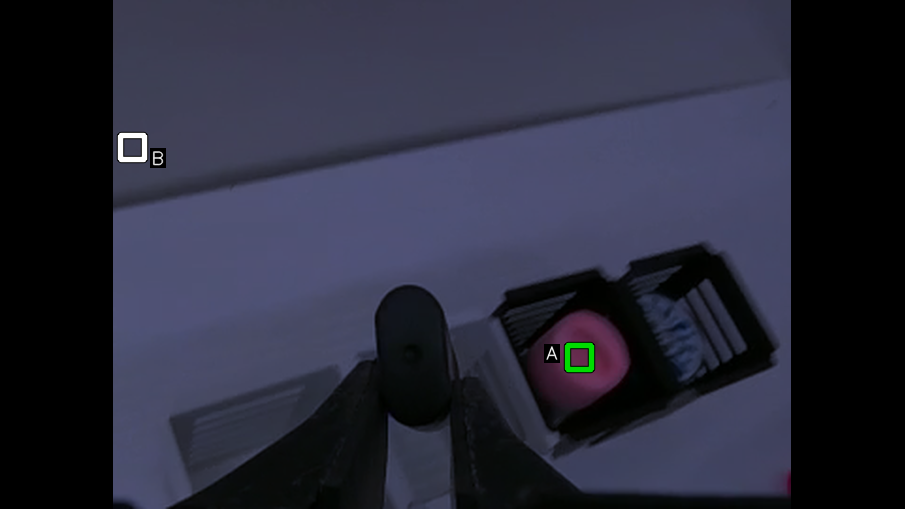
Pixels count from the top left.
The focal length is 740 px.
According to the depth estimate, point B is 42 cm from the camera.
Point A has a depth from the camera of 36 cm.
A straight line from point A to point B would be 27 cm long.
